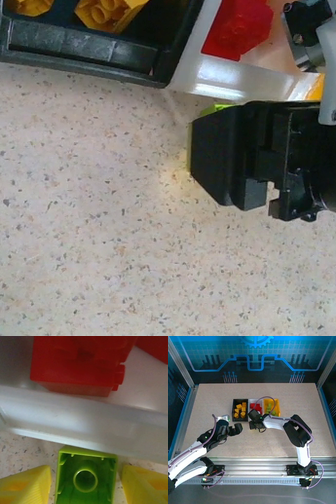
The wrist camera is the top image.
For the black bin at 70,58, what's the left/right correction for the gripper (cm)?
Left: 5 cm
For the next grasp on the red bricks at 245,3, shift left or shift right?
Right
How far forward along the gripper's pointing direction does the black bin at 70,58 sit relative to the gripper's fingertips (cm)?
About 15 cm
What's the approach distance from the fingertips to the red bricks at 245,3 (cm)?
About 21 cm
